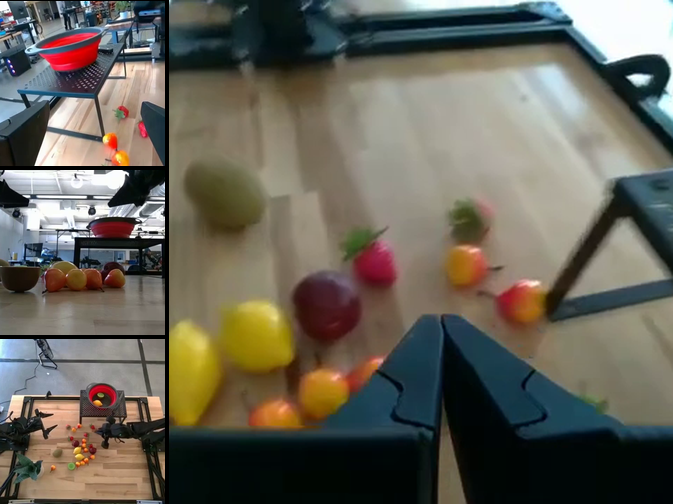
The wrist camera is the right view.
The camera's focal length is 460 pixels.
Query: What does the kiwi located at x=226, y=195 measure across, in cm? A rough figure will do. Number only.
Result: 5
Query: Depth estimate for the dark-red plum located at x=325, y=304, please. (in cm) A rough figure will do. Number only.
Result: 29
